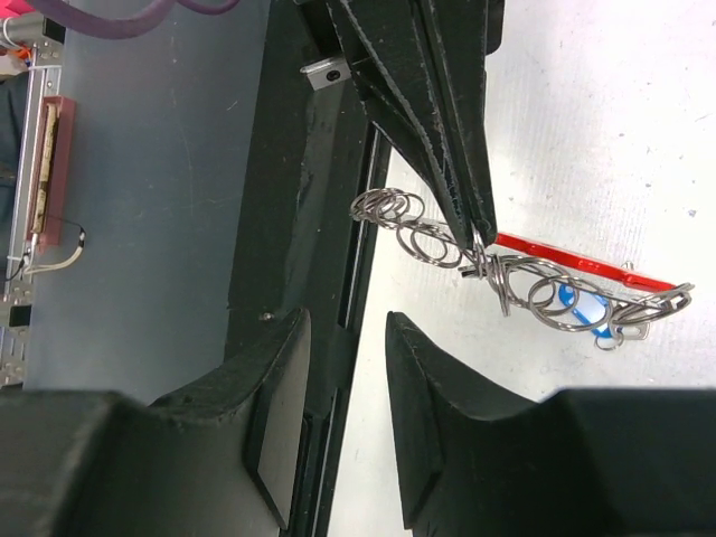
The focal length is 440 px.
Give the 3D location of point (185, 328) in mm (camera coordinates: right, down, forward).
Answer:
(-191, 69, 492)

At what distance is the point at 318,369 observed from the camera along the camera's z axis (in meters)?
0.413

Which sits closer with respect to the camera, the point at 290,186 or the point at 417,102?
the point at 417,102

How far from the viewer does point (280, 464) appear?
0.092 m

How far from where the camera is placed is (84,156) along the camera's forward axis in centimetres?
58.2

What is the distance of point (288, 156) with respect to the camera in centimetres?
43.2

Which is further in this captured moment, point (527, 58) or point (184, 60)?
point (184, 60)

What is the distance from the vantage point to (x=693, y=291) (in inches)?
11.15

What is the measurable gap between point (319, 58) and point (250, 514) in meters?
0.164

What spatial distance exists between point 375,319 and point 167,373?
0.272 meters

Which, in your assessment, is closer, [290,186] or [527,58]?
[527,58]

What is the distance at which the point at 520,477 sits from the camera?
0.137ft

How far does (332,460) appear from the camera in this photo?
405 millimetres

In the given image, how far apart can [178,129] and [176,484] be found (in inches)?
20.80

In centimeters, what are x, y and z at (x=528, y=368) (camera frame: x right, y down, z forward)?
(12.9, 7.6, 32.7)

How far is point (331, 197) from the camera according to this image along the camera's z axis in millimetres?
410

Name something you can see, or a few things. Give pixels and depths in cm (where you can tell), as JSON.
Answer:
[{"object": "blue tag", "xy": [576, 308], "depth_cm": 31.6}, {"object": "keyring", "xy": [559, 261]}]

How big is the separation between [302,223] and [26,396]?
1.293 ft
